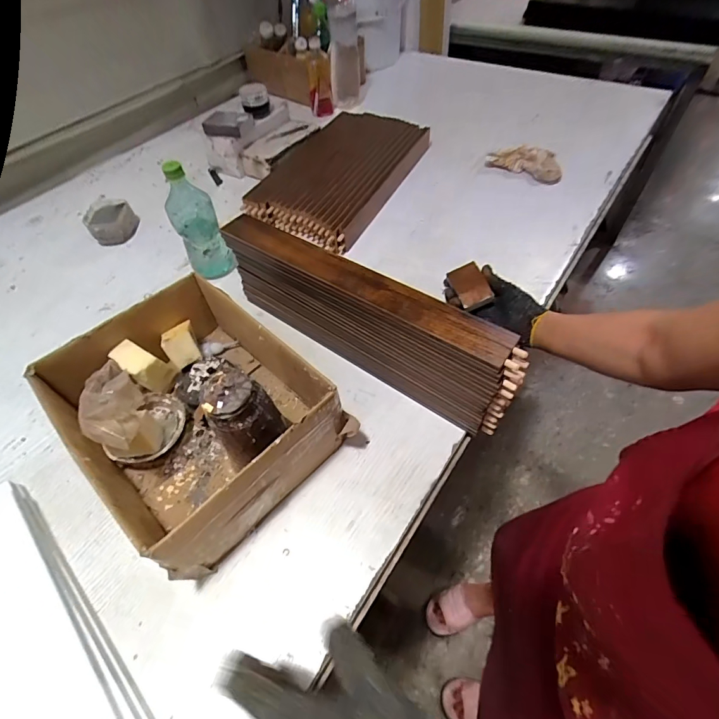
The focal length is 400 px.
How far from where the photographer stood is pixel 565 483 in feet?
4.486

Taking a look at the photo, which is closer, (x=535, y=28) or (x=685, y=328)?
(x=685, y=328)

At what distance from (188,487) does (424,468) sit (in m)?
0.303

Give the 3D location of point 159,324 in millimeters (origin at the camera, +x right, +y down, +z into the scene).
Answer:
(-297, -52, 597)

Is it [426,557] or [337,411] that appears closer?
[337,411]

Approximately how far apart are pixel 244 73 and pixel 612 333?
145.6 centimetres

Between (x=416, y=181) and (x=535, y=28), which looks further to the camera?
(x=535, y=28)

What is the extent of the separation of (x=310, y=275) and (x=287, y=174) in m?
0.526

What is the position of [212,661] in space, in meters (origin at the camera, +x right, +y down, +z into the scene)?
(-0.152, 0.312, 0.415)

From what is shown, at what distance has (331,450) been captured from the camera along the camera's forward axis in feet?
1.771

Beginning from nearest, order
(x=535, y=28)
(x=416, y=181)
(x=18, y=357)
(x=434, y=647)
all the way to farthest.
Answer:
1. (x=18, y=357)
2. (x=416, y=181)
3. (x=434, y=647)
4. (x=535, y=28)

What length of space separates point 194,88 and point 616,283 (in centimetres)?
211.2

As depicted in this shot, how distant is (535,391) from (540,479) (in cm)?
35.4

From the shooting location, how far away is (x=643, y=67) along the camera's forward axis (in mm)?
1606

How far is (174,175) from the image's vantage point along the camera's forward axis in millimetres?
652

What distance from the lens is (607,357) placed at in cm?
47.7

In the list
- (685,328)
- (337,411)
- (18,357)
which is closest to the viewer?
(685,328)

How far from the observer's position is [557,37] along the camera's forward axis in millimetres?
1826

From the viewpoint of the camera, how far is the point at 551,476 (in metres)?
1.382

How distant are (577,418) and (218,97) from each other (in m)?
1.755

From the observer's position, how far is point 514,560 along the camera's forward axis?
600 millimetres

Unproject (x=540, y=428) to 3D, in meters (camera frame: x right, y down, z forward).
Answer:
(0.667, 0.256, 1.483)

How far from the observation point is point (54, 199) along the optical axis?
0.984 metres
